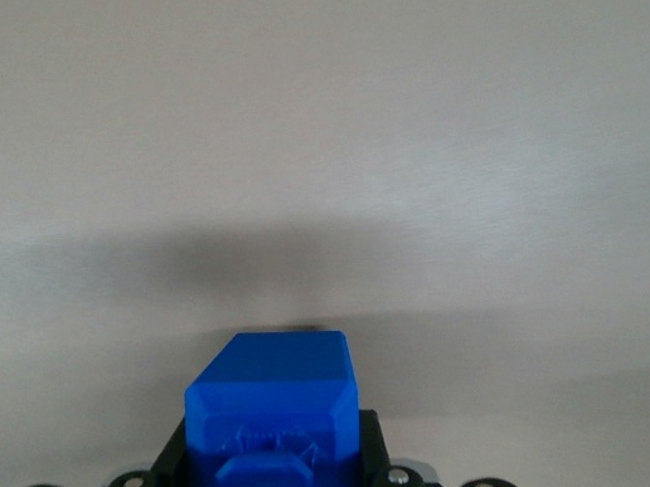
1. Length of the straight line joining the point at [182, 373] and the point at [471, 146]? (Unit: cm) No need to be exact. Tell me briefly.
They're about 17 cm apart.
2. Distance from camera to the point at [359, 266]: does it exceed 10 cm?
yes
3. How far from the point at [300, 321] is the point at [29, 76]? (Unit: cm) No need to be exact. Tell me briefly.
About 17 cm.
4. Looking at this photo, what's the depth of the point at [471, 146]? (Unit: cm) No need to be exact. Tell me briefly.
Close to 22 cm.
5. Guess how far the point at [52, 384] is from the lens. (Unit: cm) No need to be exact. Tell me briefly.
Depth: 23 cm.
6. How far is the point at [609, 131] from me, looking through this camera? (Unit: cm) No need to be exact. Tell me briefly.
Close to 22 cm.
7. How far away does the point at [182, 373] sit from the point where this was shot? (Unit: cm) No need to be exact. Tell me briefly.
It's about 22 cm away.
